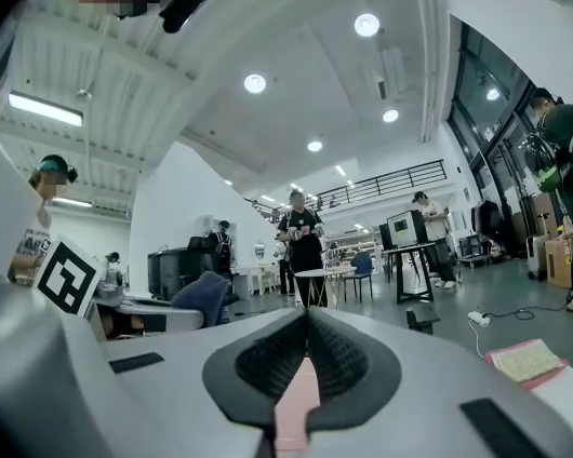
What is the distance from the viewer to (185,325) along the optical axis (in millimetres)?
165

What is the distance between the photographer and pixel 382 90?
315.2 centimetres

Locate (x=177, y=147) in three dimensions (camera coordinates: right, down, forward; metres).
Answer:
(-2.291, -1.663, 2.945)

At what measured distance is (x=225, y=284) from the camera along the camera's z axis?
0.233m

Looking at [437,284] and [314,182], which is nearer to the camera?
[437,284]

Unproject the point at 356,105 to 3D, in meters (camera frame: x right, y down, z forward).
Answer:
(2.051, -3.876, 4.058)

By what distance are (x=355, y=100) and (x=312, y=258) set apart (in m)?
5.121

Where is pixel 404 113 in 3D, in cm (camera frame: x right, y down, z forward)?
(376.1, -384.4, 385.6)

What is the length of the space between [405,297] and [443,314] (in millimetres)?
757

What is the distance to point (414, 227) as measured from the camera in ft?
5.803

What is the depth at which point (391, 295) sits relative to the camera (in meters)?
2.212

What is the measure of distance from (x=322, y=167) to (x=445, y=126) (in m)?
4.726

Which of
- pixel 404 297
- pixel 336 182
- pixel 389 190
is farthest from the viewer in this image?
pixel 336 182

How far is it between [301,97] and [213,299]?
218.41 inches

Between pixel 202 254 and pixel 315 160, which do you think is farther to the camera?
pixel 315 160

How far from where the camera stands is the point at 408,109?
3673 millimetres

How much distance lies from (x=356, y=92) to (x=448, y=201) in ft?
15.747

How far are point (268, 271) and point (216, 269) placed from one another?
2.151 m

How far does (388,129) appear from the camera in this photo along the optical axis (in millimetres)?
4633

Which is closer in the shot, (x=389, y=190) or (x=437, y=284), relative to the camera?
(x=437, y=284)

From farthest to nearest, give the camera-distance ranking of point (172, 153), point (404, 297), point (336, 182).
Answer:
point (336, 182) → point (172, 153) → point (404, 297)

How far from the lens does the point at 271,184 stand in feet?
22.193

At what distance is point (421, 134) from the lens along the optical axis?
13.963 ft
